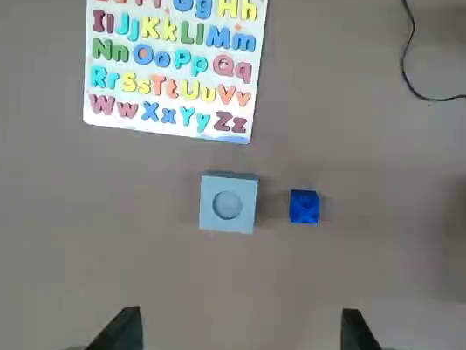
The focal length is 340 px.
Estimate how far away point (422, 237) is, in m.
0.639
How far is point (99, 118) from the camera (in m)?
0.599
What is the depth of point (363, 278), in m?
0.659
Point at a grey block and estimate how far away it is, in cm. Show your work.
Position in the image: (229, 202)
Edge pixels: (199, 200), (255, 204)
Apparent size = √((255 - 199)² + (204 - 200)²) = 56 px
Real size ≈ 9.1 cm
Distance = focal length · real size / apparent size = 340 · 9.1 / 56 = 55.2 cm
